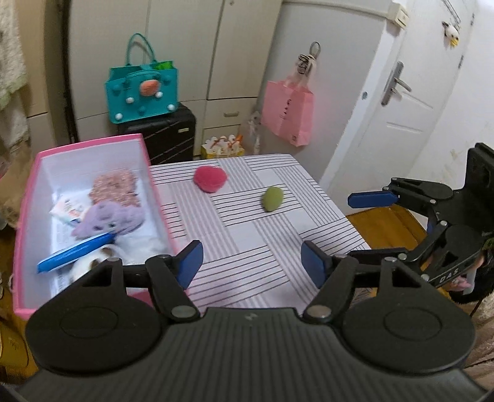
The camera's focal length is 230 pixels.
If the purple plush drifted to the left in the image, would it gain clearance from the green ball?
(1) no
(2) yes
2
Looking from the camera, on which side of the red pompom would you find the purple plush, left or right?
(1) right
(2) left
2
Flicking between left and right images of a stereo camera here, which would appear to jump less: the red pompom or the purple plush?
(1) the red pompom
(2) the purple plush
1
